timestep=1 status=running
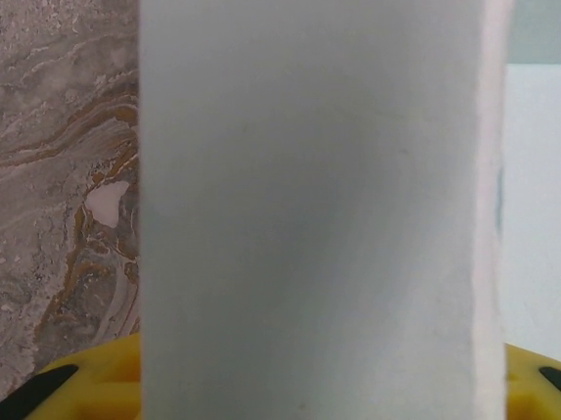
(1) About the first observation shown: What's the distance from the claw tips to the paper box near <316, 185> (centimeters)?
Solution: 6.4 cm.
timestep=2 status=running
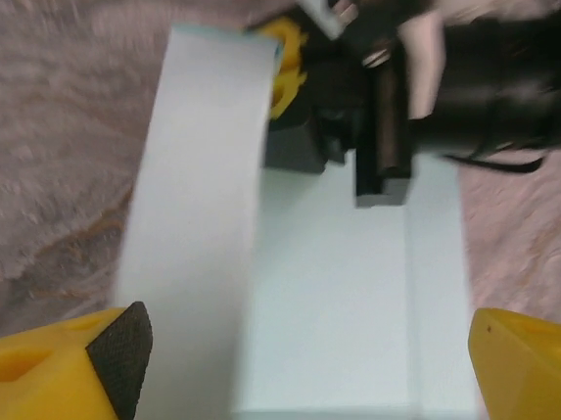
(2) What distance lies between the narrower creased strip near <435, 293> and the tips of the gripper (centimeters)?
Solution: 17.7 cm.
